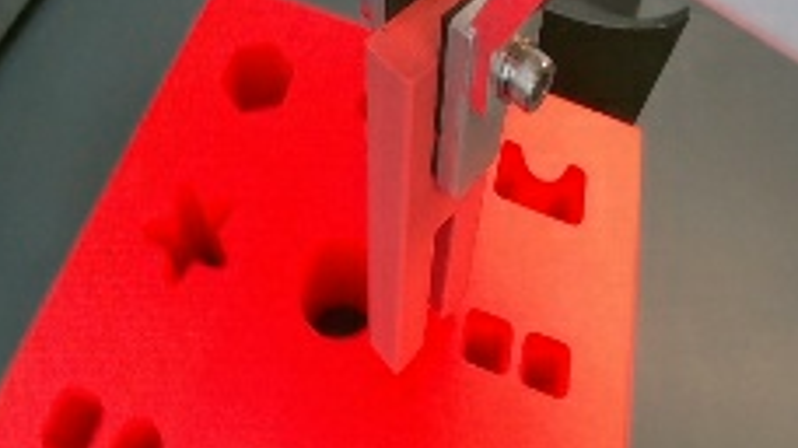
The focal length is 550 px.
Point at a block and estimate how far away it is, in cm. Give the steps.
Location: (201, 362)
Edge pixels: (32, 326), (630, 355)
Size in pixels = sqrt((630 - 32)^2 + (355 - 326)^2) = 599 px
Physical size ≈ 23.8 cm
Distance = focal length * physical size / size in pixels = 550 * 23.8 / 599 = 21.9 cm
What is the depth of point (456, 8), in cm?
12.5
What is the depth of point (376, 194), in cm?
14.5
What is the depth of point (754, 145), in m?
0.344
